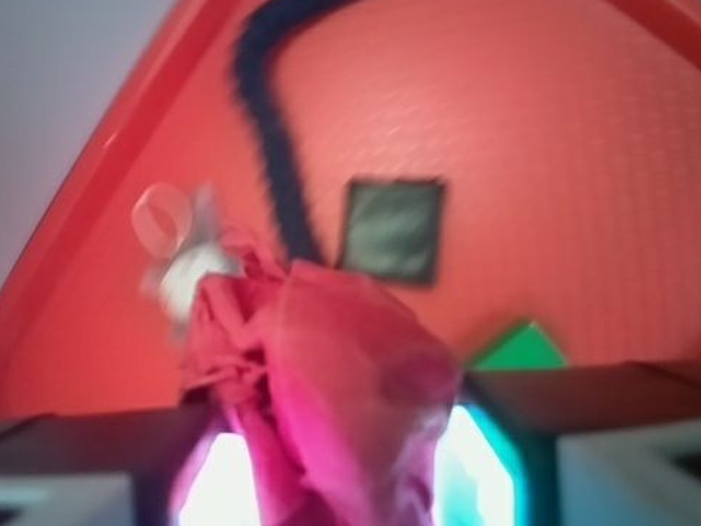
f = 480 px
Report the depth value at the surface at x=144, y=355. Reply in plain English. The camera is 25.8 cm from the surface at x=144, y=355.
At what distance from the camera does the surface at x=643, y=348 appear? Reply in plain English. The depth is 21.3 cm.
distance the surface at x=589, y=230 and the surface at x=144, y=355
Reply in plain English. Roughly 23.3 cm in a straight line.
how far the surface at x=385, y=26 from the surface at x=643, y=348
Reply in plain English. 18.7 cm
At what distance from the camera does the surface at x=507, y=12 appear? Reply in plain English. Around 20.5 cm.
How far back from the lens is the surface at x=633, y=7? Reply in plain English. That's 19.1 cm.
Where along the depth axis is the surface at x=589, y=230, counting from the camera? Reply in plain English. Looks like 21.1 cm.
